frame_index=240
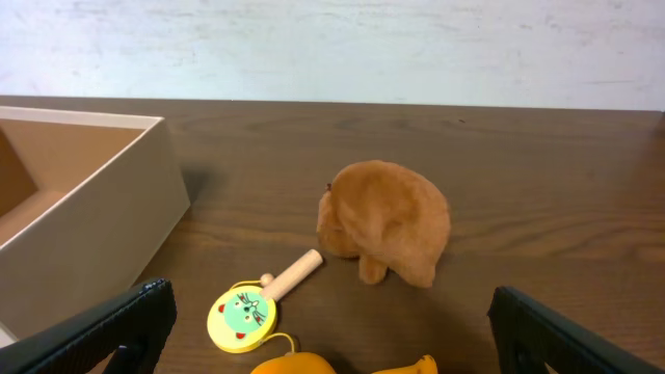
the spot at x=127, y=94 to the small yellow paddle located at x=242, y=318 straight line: 538 millimeters
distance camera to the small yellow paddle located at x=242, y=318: 240 millimeters
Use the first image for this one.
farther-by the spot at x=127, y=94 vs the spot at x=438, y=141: 123 millimeters
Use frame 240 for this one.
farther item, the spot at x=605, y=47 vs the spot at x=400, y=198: the spot at x=605, y=47
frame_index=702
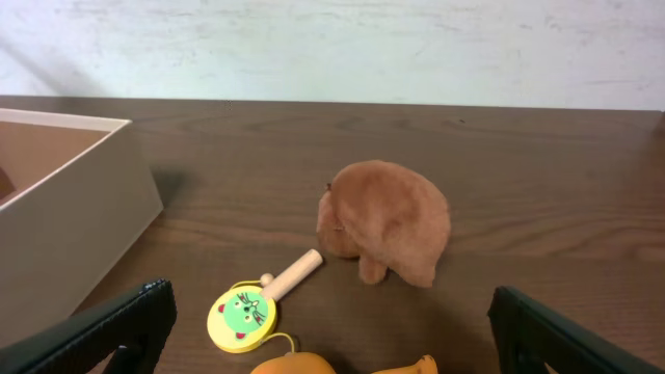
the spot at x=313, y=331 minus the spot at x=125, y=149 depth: -45 millimeters
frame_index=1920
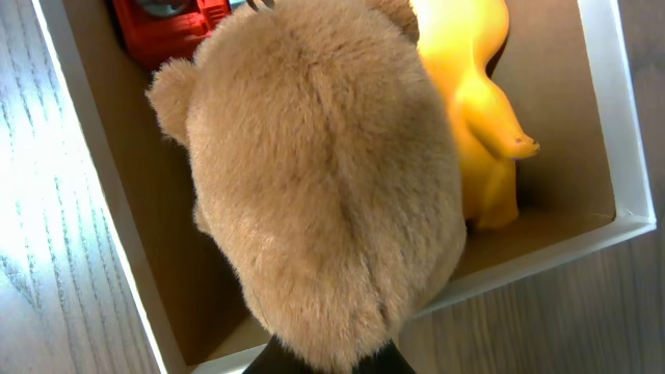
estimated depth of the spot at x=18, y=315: 193 millimeters
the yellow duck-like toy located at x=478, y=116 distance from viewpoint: 144 millimeters
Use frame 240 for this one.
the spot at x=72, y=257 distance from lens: 223 millimeters
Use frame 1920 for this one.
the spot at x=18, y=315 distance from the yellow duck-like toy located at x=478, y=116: 269 millimeters
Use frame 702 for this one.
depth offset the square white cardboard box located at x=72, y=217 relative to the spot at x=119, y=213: -47 millimeters
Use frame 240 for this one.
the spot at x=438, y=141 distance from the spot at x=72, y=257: 430 millimeters
